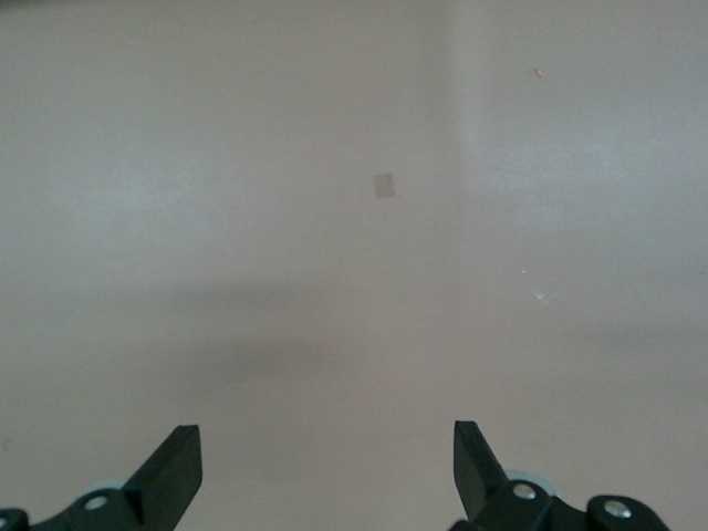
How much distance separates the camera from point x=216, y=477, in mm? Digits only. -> 624
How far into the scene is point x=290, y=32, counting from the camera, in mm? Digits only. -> 544
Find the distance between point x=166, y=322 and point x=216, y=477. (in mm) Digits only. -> 239
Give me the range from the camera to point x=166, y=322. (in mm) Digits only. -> 605
